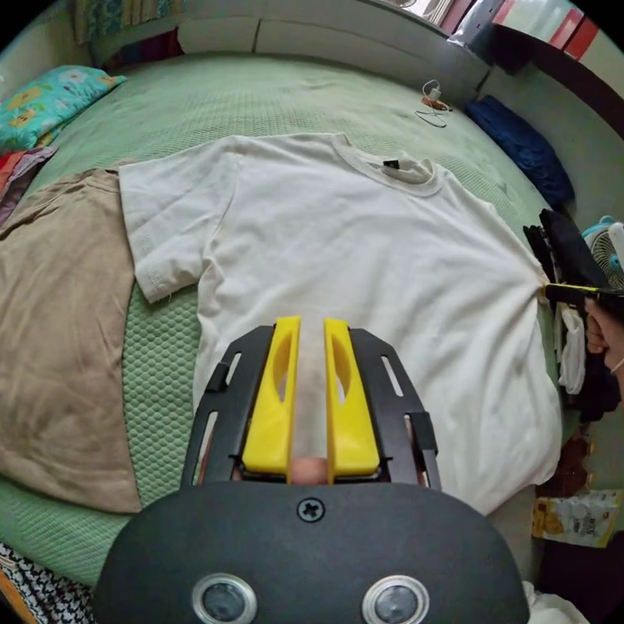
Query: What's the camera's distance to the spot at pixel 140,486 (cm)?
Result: 15.6 cm or so.
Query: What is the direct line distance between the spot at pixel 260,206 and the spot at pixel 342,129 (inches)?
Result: It comes to 13.6 in.
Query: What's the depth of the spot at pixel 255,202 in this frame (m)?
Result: Roughly 0.286 m.
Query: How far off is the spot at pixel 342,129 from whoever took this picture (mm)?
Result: The camera is 441 mm from the spot at pixel 342,129.
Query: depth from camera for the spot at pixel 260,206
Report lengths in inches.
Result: 11.3 in.
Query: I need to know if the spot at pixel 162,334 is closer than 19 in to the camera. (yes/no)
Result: Yes
